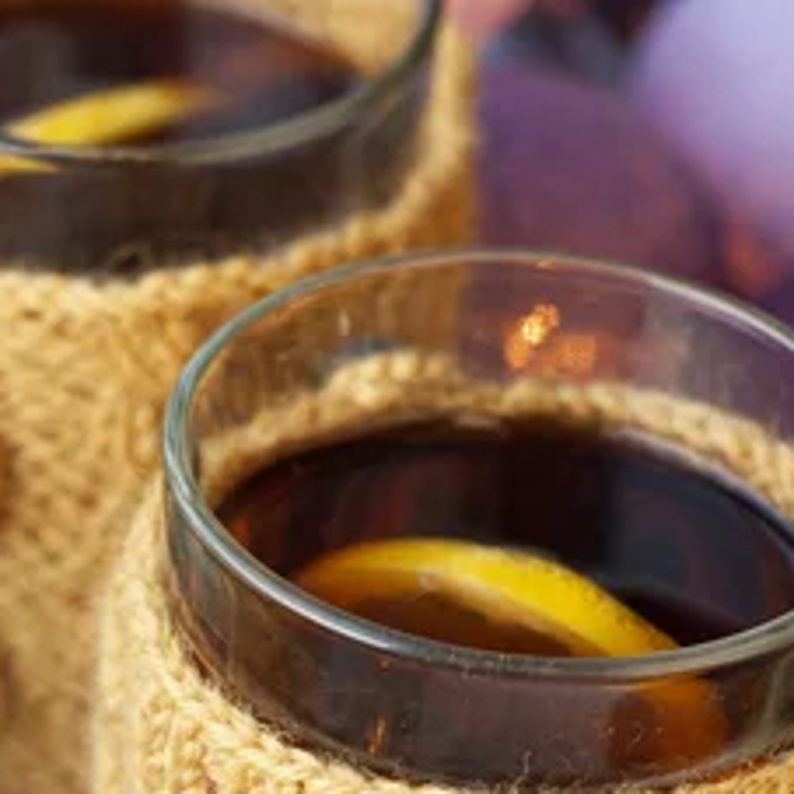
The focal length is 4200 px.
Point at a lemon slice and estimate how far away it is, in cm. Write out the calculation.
Position in the image: (529, 610)
Edges: (344, 547), (722, 708)
Apparent size = sqrt((722 - 344)**2 + (708 - 547)**2) = 411 px
Actual size ~ 4.4 cm
Depth = focal length * actual size / apparent size = 4200 * 4.4 / 411 = 45.0 cm
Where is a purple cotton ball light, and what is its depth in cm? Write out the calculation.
Position in the image: (585, 176)
Edges: (480, 110), (715, 264)
Apparent size = sqrt((715 - 480)**2 + (264 - 110)**2) = 281 px
Actual size ~ 4.0 cm
Depth = focal length * actual size / apparent size = 4200 * 4.0 / 281 = 59.8 cm
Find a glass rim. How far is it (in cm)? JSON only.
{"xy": [96, 155], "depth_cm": 49.1}
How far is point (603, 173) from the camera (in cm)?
59.1
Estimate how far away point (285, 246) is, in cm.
50.2
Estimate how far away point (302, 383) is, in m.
0.472
